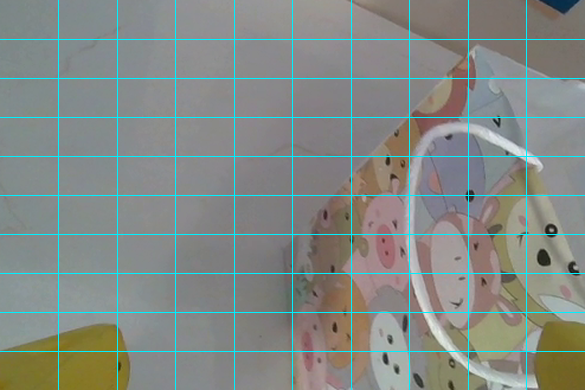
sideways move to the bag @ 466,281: Right by 6 centimetres
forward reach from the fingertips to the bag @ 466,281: 10 centimetres
